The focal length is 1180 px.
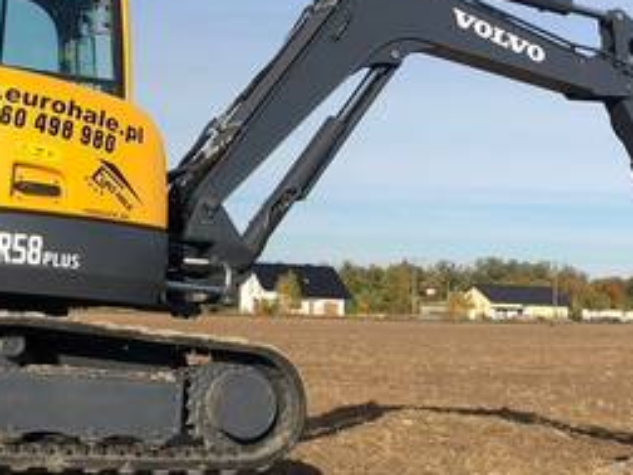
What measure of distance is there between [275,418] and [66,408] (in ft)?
4.50

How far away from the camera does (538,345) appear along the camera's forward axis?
41600mm

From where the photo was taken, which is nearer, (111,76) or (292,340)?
(111,76)

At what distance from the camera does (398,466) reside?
10625 mm

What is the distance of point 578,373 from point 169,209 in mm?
18484

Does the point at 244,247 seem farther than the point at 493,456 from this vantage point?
No

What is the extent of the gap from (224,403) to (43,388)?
1.17 meters

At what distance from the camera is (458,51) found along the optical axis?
10.0m

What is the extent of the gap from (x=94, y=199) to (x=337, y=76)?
114 inches

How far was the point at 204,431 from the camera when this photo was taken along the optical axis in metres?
7.55

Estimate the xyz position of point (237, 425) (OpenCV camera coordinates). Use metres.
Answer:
(-0.51, 1.20, 7.58)

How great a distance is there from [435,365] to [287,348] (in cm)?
771

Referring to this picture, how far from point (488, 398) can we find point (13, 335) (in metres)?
12.0

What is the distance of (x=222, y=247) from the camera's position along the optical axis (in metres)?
8.79

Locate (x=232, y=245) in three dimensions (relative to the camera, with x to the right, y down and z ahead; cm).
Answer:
(-63, 6, 886)

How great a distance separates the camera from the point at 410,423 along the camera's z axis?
13.8m

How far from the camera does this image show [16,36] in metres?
7.44

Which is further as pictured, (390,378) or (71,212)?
(390,378)

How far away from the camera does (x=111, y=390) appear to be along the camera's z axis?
7.27 meters

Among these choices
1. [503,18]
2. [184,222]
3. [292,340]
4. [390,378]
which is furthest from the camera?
[292,340]

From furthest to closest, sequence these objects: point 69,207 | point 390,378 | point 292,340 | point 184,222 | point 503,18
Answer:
point 292,340 → point 390,378 → point 503,18 → point 184,222 → point 69,207

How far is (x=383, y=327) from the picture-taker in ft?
186

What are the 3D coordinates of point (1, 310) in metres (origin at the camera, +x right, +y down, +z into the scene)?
(-2.02, 0.47, 7.44)
